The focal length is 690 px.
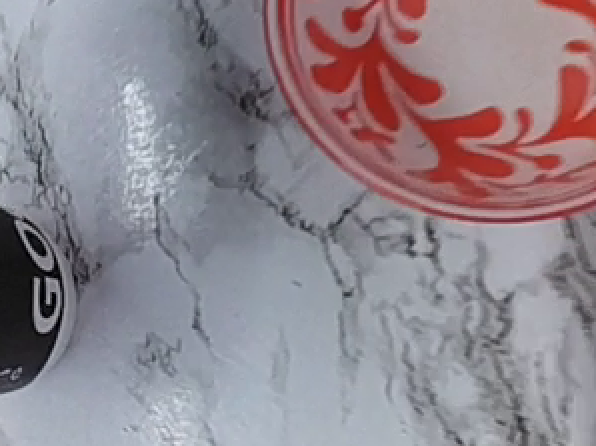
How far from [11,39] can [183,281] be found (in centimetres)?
12.7

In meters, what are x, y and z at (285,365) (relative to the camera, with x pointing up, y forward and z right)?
(-0.044, 0.212, -0.004)

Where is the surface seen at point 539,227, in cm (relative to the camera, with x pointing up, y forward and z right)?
(-0.2, 19.9, 7.2)

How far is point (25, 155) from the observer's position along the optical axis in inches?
9.74

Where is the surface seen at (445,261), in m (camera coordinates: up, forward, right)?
(-0.012, 0.205, 0.044)

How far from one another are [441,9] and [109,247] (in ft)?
0.44

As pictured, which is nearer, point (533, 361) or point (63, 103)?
point (533, 361)

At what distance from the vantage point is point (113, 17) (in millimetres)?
247

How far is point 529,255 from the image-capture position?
7.84 inches

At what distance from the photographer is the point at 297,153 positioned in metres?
0.22

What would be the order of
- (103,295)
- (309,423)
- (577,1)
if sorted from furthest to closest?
(103,295)
(309,423)
(577,1)

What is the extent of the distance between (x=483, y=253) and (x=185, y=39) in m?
0.13

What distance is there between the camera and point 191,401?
21.7 cm

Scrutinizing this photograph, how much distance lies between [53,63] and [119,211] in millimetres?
68

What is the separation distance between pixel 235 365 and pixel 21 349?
0.07m

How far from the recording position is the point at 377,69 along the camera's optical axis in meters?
0.20

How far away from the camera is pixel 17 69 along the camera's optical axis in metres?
0.26

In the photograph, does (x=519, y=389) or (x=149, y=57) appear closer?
(x=519, y=389)

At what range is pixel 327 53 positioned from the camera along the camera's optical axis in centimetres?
18.3

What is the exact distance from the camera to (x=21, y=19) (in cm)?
25.9

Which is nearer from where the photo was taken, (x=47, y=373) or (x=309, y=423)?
(x=309, y=423)

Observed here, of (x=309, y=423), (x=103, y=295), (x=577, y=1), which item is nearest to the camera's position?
(x=577, y=1)

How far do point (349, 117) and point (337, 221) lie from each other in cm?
4.6
